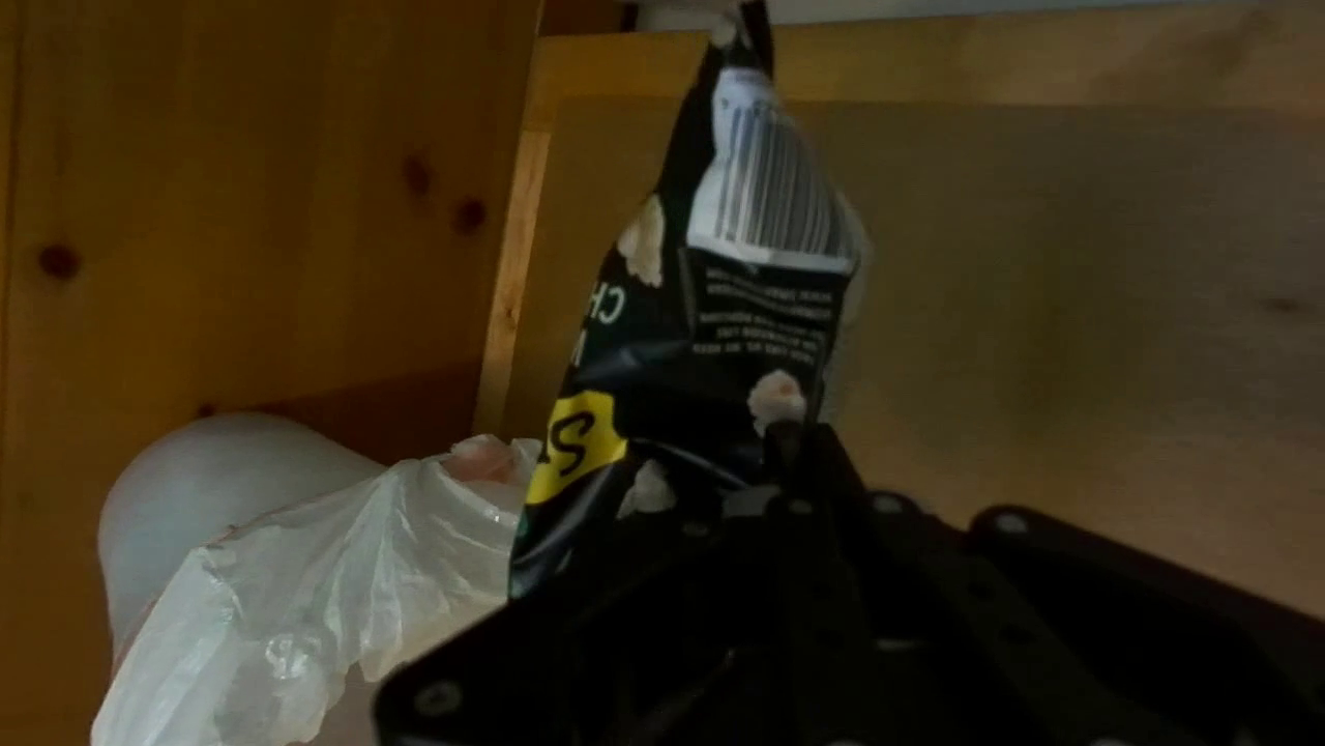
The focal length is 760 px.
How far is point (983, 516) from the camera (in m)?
0.124
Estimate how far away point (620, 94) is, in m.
0.527
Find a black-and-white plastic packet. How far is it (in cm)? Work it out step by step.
Position in the image: (729, 276)
Opposite edges: (595, 285), (830, 363)
Apparent size = √((830 - 595)² + (363 - 285)²) = 248 px
Actual size ≈ 4.9 cm
Depth = focal length · actual size / apparent size = 760 · 4.9 / 248 = 15.0 cm
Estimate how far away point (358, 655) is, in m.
0.275
